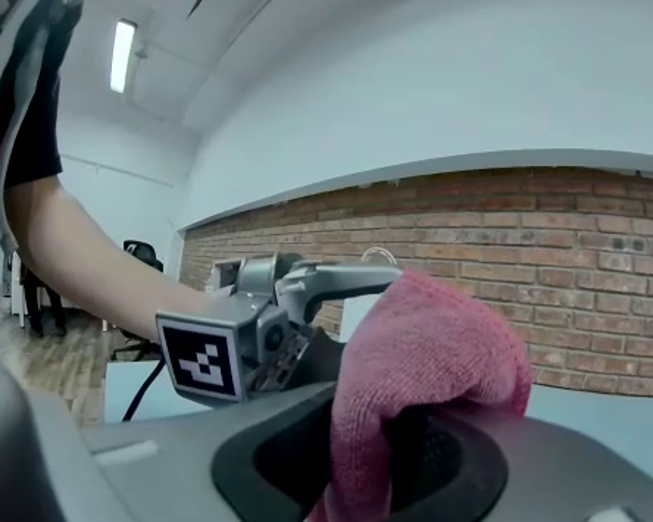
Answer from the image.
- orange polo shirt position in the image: Not in the image.
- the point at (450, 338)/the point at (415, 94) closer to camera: The point at (450, 338).
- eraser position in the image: Can't see any eraser.
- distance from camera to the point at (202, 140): 3312 mm.
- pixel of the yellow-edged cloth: Not in view.
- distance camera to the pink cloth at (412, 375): 69 mm.
